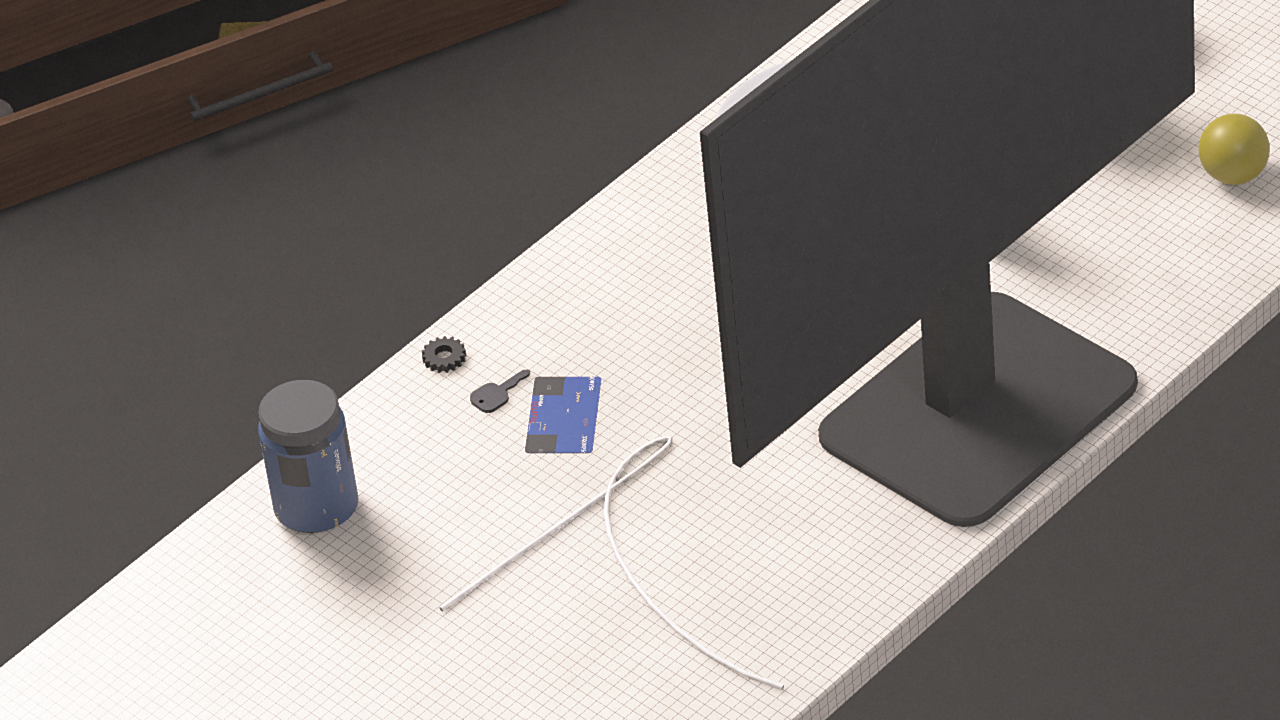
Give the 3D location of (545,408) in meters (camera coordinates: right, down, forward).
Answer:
(-0.075, 0.039, 4.075)

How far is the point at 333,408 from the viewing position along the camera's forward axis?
3.935 metres

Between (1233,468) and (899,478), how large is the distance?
130.3 centimetres

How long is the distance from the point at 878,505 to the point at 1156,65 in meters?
0.406

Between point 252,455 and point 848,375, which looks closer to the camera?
point 848,375

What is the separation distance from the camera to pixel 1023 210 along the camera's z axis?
12.918 ft

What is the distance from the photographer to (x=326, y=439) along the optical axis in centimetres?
393.5

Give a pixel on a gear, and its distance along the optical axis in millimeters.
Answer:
(442, 347), 4130 millimeters

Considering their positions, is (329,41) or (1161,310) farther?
(329,41)

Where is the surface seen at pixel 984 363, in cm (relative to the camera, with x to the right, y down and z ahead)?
(27.0, 0.3, 401.8)

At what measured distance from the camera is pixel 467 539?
13.052ft

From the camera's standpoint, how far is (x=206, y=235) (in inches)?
220.32

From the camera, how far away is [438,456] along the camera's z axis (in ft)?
13.277

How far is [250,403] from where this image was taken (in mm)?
5400

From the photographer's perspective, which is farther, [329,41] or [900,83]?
[329,41]

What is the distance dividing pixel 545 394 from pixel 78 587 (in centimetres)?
126.1

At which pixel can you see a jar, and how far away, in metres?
[307, 456], 3.931 metres

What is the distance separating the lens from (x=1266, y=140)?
417.1cm

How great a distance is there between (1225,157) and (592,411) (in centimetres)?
56.0
